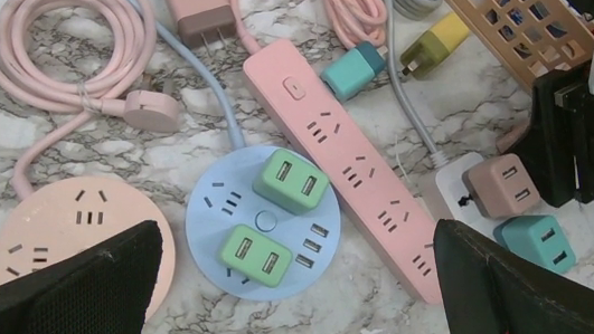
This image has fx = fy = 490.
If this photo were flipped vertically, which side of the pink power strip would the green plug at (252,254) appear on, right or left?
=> left
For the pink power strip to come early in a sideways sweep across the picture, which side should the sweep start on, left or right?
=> right
